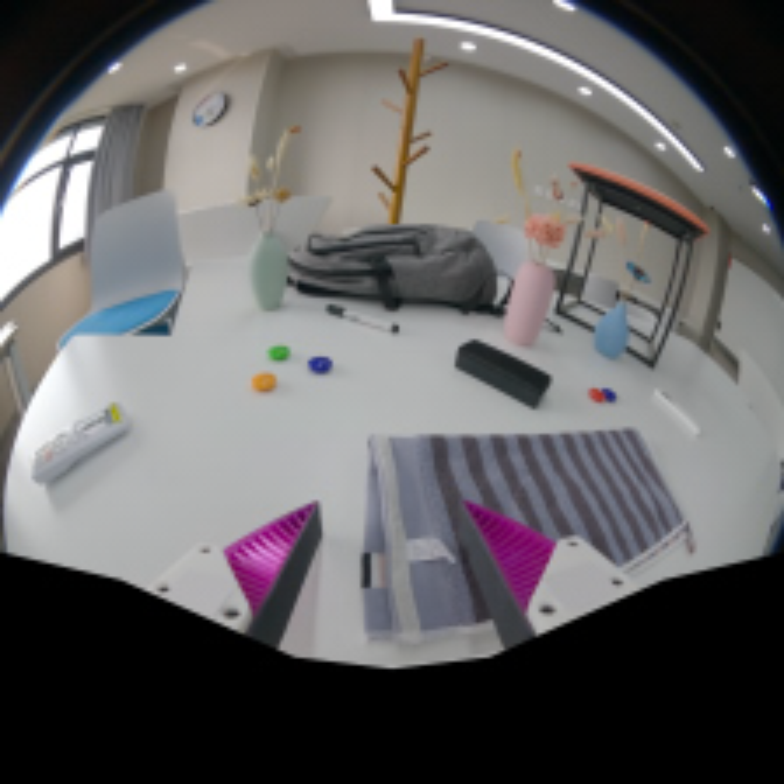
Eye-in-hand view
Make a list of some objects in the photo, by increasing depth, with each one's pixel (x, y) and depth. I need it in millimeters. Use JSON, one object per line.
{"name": "striped cloth", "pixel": [603, 488], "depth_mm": 236}
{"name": "orange button", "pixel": [260, 383], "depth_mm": 319}
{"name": "blue button", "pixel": [320, 365], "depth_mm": 363}
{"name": "black case", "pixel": [477, 358], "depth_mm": 386}
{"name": "green vase", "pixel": [267, 253], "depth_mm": 460}
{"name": "pink vase", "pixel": [530, 299], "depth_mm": 475}
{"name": "blue vase", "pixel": [614, 330], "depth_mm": 530}
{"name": "gray backpack", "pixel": [390, 264], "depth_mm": 549}

